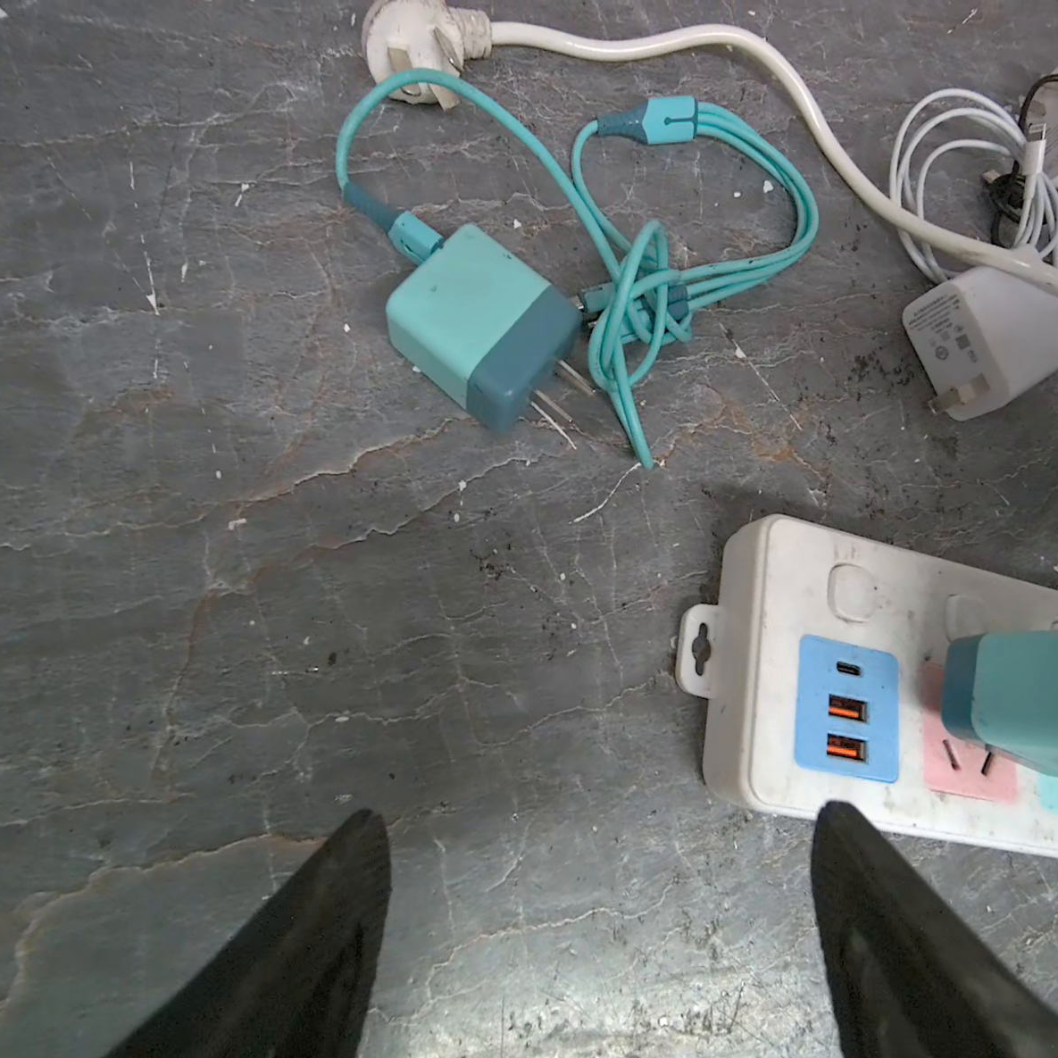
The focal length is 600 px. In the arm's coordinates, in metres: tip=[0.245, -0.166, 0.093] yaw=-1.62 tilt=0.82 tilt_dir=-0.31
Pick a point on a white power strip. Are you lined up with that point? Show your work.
White power strip: pixel (839, 615)
Going straight down, the gripper lands at: (522, 795)
Gap right in the image ≈ 0.087 m
Gap up in the image ≈ 0.045 m
Image right, in the arm's axes = (cos(yaw), sin(yaw)) = (cos(-1.62), sin(-1.62)) = (-0.049, -0.999)
Image up, in the arm's axes = (-sin(yaw), cos(yaw)) = (0.999, -0.049)
Move = gap right × image right + gap up × image up = 0.087 × (-0.049, -0.999) + 0.045 × (0.999, -0.049) = (0.041, -0.089) m
New position = tip + move = (0.245, -0.166) + (0.041, -0.089) = (0.286, -0.255) m
Length of the move = √(0.041² + (-0.089)²) = 0.098 m
Lined up (within 0.02 m)? 0.098 ≥ 0.02, so no
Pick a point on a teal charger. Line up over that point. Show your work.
Teal charger: pixel (482, 325)
Going straight down, the gripper lands at: (522, 795)
Gap right in the image ≈ -0.021 m
Gap up in the image ≈ 0.120 m
Image right, in the arm's axes = (cos(yaw), sin(yaw)) = (cos(-1.62), sin(-1.62)) = (-0.049, -0.999)
Image up, in the arm's axes = (-sin(yaw), cos(yaw)) = (0.999, -0.049)
Move = gap right × image right + gap up × image up = -0.021 × (-0.049, -0.999) + 0.120 × (0.999, -0.049) = (0.121, 0.015) m
New position = tip + move = (0.245, -0.166) + (0.121, 0.015) = (0.366, -0.151) m
Length of the move = √(0.121² + 0.015²) = 0.122 m
Lined up before moving (within 0.02 m)? 0.122 ≥ 0.02, so no
